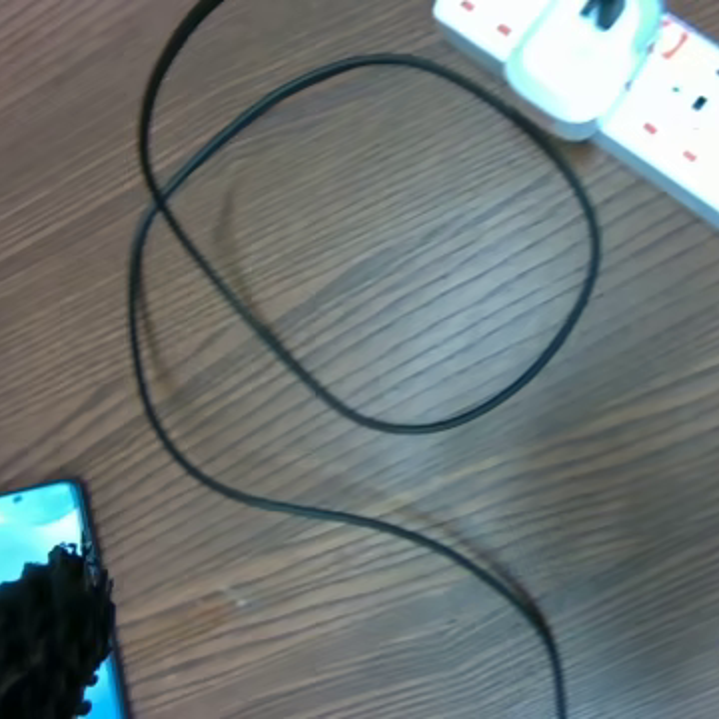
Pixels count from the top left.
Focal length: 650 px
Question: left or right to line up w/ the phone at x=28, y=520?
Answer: Left.

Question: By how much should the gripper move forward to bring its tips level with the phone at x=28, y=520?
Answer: 21.3cm.

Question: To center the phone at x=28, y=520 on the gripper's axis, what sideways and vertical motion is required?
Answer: 22.8cm to the left / 15.9cm down.

